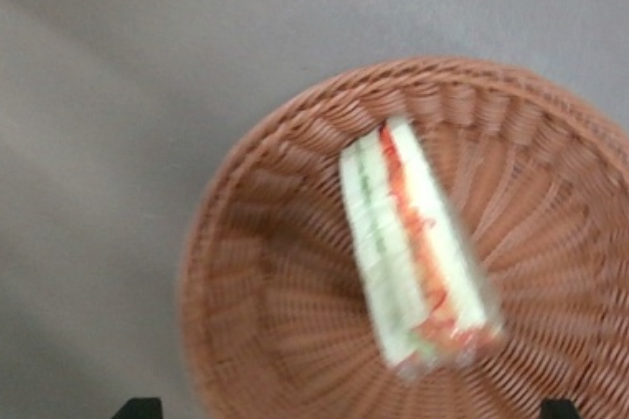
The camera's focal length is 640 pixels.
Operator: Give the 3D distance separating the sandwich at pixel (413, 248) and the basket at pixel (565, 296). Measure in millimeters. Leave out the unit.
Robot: 135
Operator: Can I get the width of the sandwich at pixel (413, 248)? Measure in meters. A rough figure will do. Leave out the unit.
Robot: 0.06
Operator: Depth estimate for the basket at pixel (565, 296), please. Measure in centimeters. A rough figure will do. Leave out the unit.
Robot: 40
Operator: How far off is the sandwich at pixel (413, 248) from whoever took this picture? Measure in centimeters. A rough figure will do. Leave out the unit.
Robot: 31
